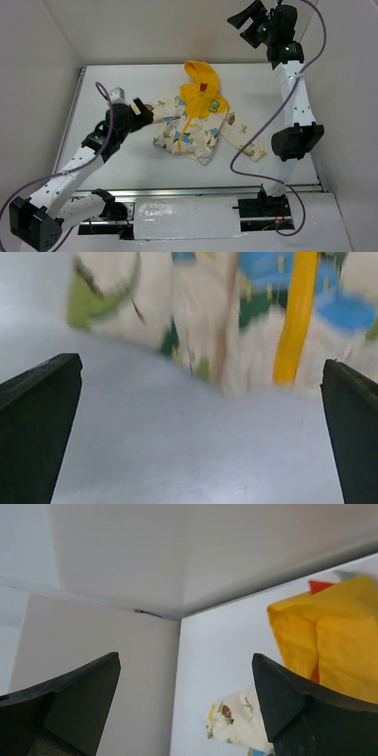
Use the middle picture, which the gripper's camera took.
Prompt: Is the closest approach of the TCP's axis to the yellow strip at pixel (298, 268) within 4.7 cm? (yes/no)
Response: no

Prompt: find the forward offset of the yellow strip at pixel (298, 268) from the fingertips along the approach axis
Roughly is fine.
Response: 11 cm

